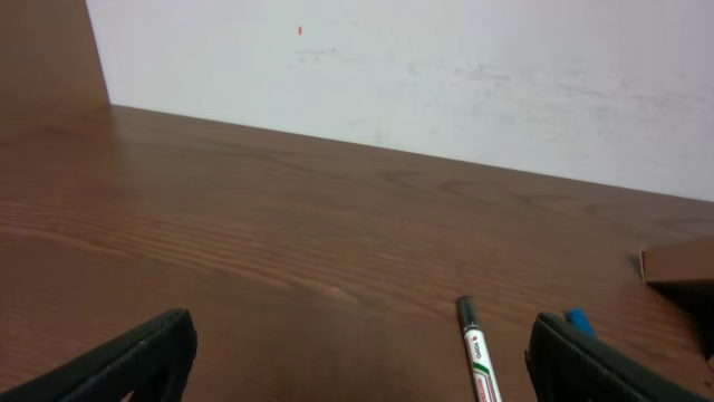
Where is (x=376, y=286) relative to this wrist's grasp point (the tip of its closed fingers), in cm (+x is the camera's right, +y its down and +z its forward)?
(1.7, 4.6, 24.9)

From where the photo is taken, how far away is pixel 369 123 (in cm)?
62.2

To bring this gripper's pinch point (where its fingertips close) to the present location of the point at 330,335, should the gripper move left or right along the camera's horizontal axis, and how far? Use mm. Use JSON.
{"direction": "left", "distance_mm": 22}

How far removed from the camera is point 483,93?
1.839 ft

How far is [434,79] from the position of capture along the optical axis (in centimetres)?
56.6

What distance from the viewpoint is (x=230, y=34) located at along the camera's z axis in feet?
1.95

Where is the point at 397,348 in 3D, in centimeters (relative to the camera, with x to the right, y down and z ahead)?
(3.0, 11.7, 28.7)

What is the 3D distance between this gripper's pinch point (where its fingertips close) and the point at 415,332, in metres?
0.23

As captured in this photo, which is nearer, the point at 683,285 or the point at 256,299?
the point at 256,299

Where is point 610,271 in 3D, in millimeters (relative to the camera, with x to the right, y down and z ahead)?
(280, 78, 400)

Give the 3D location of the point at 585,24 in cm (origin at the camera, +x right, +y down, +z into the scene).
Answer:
(30.9, -24.4, 49.1)

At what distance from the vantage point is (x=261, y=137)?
24.59 inches

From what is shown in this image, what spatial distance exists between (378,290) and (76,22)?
68.2cm

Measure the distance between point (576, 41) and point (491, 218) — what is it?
28.0 centimetres

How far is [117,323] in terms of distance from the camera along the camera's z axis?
281 millimetres

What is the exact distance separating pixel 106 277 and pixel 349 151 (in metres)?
0.39

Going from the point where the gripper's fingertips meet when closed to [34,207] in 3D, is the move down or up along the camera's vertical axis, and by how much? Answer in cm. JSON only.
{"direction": "up", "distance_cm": 2.8}

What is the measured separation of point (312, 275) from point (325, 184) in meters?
0.18

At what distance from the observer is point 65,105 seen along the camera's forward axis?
24.05 inches

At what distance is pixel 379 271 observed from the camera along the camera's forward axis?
14.32 inches

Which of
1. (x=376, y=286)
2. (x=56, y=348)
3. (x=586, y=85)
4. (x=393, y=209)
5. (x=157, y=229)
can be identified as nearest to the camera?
(x=56, y=348)

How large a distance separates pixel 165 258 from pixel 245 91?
0.38 m

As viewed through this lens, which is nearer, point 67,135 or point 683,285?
point 683,285

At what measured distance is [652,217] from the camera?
52.0 centimetres

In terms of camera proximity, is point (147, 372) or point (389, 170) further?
point (389, 170)

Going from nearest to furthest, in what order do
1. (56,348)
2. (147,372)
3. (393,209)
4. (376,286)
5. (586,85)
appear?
(147,372)
(56,348)
(376,286)
(393,209)
(586,85)

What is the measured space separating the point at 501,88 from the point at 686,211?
33.7 centimetres
